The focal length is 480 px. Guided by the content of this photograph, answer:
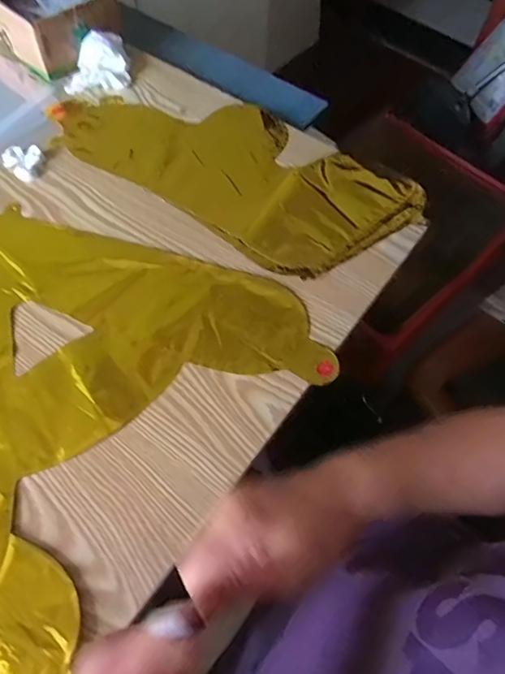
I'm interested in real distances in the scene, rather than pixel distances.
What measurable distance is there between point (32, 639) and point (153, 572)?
83 mm

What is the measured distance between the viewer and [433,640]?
258 millimetres

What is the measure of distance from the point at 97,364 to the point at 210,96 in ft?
1.285

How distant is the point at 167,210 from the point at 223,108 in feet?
0.584

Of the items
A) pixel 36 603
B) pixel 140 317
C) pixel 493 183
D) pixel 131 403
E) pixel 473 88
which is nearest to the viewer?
pixel 36 603

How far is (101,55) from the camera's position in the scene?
0.612 meters

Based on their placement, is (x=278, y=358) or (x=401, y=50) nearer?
(x=278, y=358)

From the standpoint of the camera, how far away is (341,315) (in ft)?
1.517

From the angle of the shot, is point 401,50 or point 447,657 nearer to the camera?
point 447,657

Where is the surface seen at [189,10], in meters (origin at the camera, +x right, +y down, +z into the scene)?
(-0.182, -0.947, 1.396)

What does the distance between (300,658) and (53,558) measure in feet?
0.661

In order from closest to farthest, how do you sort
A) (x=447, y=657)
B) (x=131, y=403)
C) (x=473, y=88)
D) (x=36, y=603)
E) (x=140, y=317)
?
1. (x=447, y=657)
2. (x=36, y=603)
3. (x=131, y=403)
4. (x=140, y=317)
5. (x=473, y=88)

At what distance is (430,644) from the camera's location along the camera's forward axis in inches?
10.11

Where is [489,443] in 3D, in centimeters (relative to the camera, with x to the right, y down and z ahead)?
(17.4, 7.8, 35.3)

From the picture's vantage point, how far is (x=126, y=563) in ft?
1.135

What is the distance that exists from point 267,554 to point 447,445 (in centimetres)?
16.4

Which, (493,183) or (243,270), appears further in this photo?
(493,183)

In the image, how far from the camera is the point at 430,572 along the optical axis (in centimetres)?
40.4

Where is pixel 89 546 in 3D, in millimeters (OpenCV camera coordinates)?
(-119, 152, 351)

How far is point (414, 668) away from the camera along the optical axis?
0.256 metres

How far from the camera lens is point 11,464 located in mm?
377

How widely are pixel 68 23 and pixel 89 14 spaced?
34 mm

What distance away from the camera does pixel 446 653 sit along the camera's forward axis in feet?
0.816
